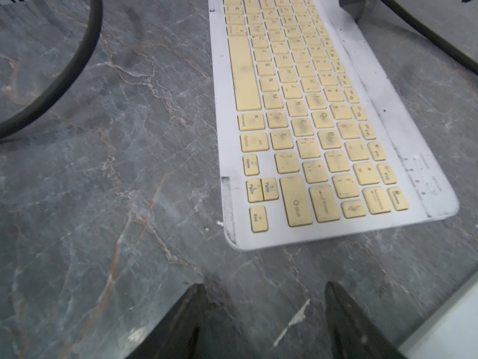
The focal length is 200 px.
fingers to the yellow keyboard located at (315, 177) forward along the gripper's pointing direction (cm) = 5.6
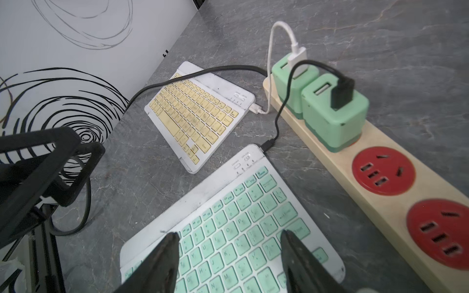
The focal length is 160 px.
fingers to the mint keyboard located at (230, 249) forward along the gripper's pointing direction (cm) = 4.8
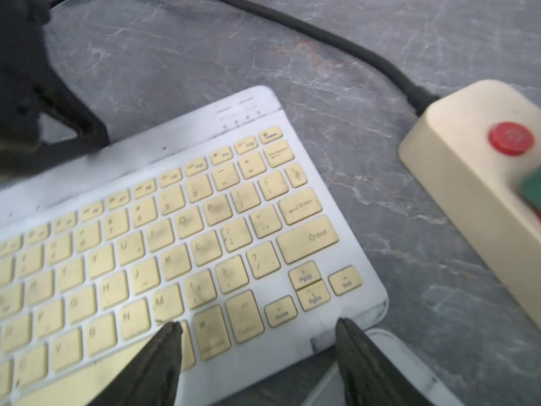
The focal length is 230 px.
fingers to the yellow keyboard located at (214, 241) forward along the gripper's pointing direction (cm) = 3.8
